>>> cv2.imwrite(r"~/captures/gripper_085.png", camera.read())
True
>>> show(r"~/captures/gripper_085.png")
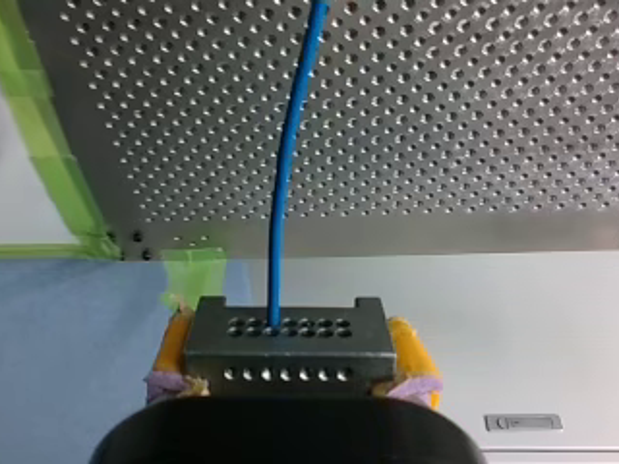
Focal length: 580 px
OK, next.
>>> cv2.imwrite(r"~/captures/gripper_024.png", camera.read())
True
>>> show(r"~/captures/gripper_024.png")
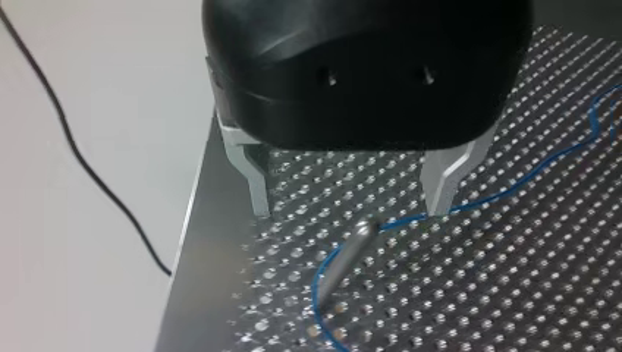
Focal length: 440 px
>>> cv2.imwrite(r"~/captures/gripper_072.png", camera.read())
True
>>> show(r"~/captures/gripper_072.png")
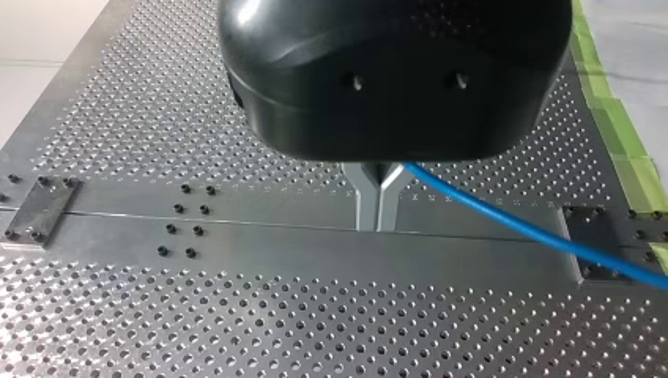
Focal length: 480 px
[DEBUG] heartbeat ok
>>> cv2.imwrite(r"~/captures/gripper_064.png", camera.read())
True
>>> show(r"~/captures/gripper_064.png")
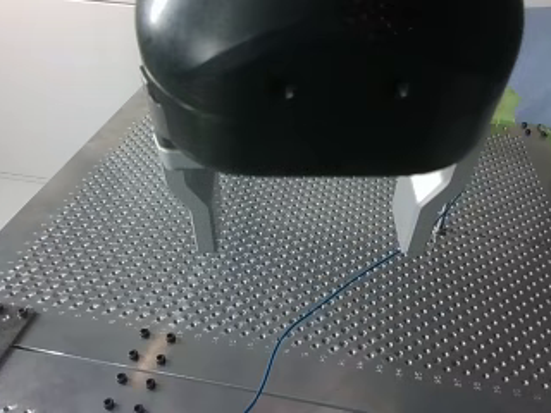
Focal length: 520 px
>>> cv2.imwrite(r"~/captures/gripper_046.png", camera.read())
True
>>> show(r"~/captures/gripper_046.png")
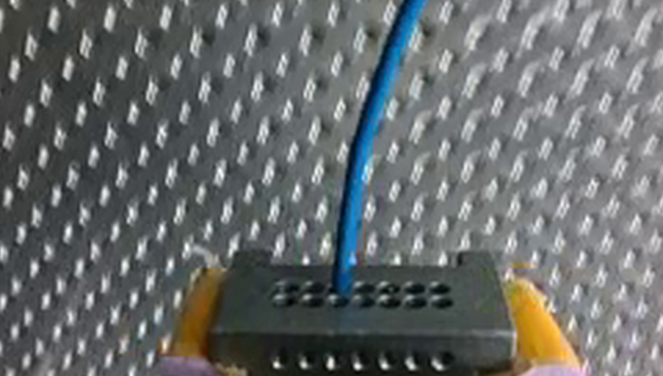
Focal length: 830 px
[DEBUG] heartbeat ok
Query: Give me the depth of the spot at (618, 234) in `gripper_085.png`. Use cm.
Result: about 58.6cm
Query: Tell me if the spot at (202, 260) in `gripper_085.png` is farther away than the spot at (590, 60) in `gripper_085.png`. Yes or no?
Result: yes
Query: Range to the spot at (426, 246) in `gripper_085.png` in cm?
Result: about 60.8cm
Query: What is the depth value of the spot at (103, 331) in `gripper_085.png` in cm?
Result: about 77.1cm
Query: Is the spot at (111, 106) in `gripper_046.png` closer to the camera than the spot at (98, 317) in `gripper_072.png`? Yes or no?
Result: yes
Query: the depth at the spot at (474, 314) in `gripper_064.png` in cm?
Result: about 62.3cm
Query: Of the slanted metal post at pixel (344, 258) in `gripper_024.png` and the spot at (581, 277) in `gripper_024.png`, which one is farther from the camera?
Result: the spot at (581, 277) in `gripper_024.png`
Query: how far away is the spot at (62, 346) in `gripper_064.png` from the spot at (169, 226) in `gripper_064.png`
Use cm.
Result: about 23.0cm
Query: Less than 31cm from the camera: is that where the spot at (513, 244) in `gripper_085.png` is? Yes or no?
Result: no
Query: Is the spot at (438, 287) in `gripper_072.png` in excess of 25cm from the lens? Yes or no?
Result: yes
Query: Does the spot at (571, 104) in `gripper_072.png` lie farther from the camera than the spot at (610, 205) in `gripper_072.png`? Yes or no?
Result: yes
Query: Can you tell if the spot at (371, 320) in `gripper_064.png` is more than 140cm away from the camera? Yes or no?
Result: no
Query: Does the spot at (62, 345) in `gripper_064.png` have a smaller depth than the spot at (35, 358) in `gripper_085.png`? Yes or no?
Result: yes
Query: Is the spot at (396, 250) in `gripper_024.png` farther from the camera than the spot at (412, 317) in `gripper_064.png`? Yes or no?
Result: no
